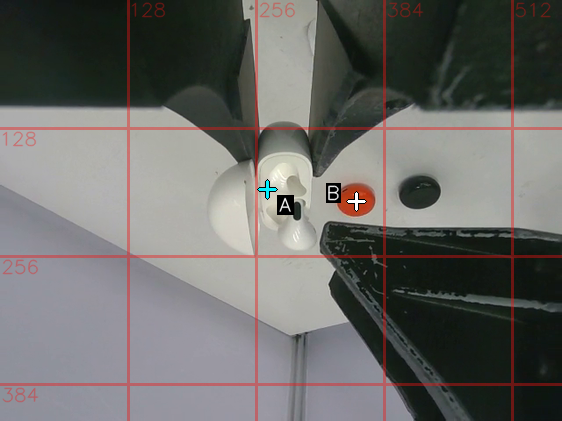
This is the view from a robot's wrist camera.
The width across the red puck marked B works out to 1.9 inches.
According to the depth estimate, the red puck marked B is 17.2 inches from the camera.
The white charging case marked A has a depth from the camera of 5.0 inches.
